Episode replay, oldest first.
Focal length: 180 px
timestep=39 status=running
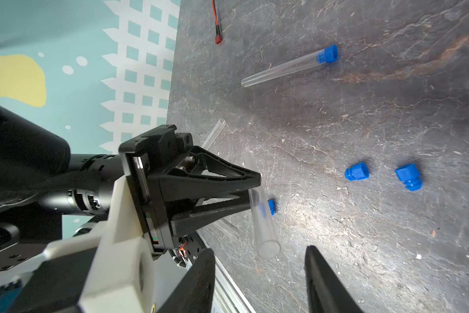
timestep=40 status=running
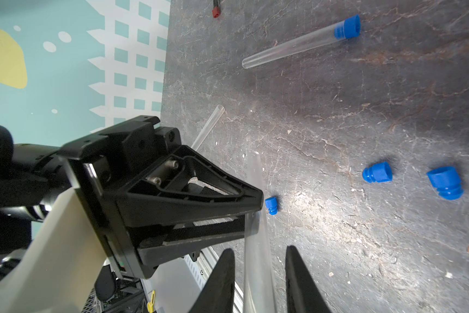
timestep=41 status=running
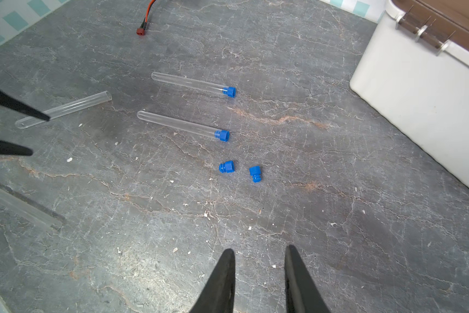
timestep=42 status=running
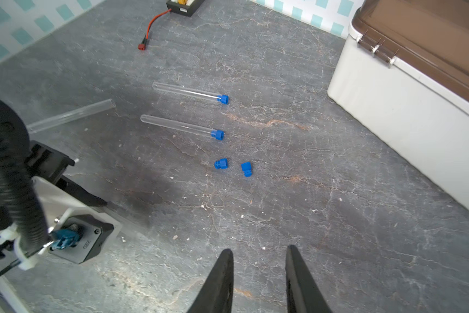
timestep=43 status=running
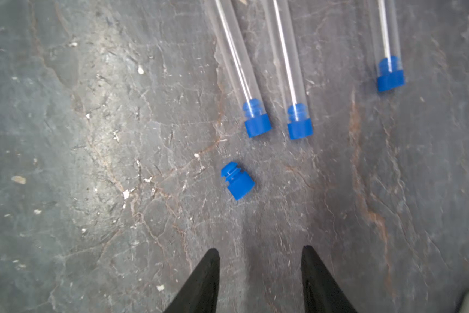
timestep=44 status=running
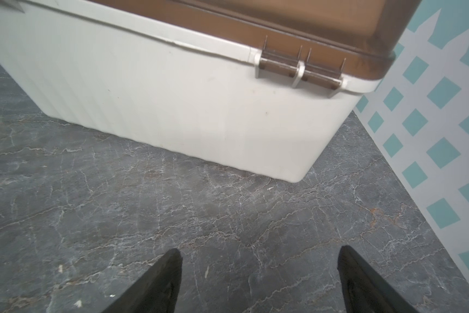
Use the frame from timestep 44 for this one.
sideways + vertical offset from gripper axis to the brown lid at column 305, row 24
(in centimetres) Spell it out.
Right: three centimetres and up: eleven centimetres

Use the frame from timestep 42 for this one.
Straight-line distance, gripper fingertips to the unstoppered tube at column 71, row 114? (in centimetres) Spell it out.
Forty-five centimetres

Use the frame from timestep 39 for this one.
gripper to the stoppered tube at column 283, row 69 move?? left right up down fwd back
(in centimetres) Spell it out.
Right: four centimetres, up: eight centimetres and forward: twenty-three centimetres

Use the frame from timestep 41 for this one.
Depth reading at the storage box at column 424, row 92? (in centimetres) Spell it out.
Twenty-four centimetres

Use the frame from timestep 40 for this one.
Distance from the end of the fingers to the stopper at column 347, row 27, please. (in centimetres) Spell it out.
Twenty centimetres

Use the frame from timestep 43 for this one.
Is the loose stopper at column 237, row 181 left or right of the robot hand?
Left

